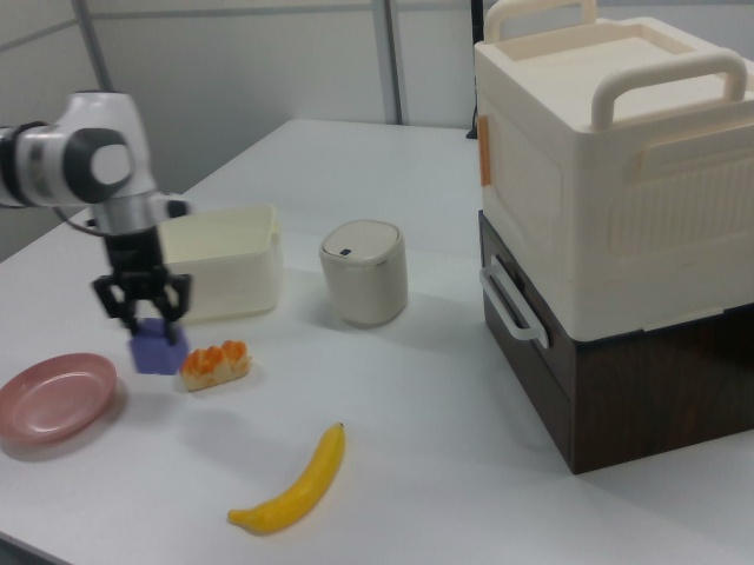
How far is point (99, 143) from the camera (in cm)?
84.4
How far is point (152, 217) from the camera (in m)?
0.961
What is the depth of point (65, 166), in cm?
81.9
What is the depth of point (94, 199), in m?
0.860
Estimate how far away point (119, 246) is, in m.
0.956
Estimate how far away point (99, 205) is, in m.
0.933
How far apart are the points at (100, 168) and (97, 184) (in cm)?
1.9
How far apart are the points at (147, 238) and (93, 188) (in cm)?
13.6
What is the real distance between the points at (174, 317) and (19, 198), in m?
0.258
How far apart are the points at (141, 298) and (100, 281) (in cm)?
6.5
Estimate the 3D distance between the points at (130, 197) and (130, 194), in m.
0.005
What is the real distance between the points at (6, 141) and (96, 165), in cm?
11.3
